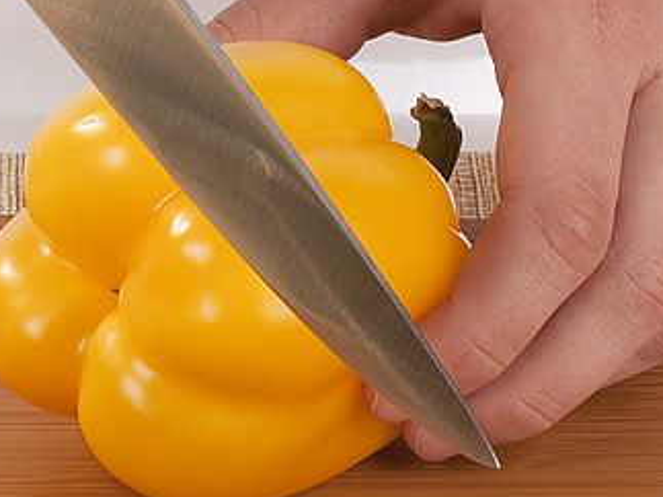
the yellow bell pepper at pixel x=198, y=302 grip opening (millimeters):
93
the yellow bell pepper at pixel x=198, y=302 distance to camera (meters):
0.668
